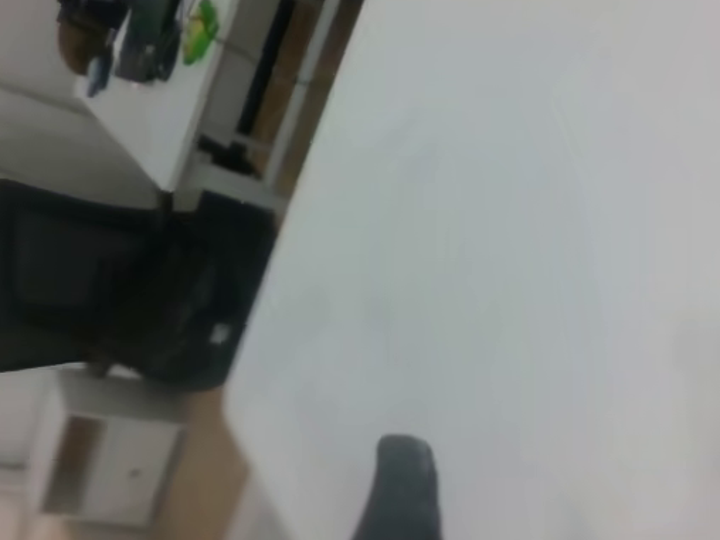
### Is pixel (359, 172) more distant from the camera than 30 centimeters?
Yes

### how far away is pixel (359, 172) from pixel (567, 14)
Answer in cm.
Around 21.1 centimeters

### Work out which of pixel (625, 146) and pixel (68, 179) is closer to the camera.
Pixel (625, 146)

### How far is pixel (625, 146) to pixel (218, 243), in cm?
Around 142.1 centimeters

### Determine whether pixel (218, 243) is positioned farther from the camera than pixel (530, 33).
Yes

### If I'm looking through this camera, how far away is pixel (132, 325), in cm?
Around 182.1 centimeters

